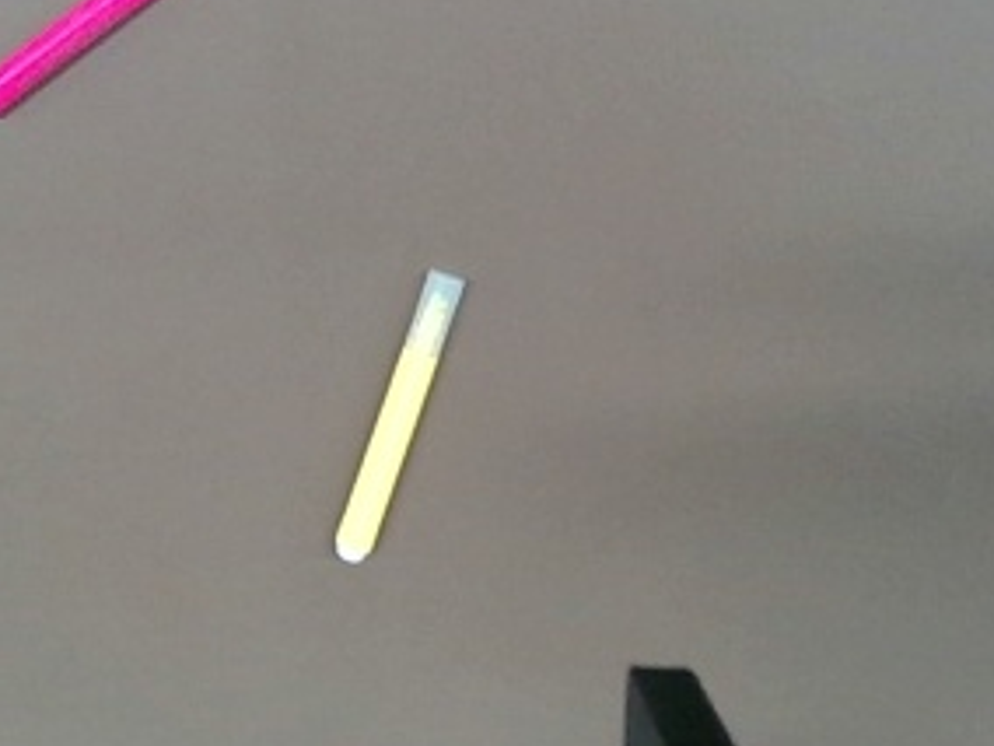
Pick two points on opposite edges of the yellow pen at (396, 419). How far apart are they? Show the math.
Real span ≈ 13.3 cm
Edge pixels: (347, 561), (448, 274)
Span in pixels = √((448 - 347)² + (561 - 274)²) = 304 px
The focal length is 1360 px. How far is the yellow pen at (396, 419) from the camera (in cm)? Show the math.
Depth = focal length × real span / span in pixels = 1360 × 13.3 / 304 = 59.5 cm
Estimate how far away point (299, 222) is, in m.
0.57
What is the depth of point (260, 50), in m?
0.56
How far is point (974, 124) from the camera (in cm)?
55.1
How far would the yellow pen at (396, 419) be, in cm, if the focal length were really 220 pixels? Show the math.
Depth = focal length × real span / span in pixels = 220 × 13.3 / 304 = 9.6 cm
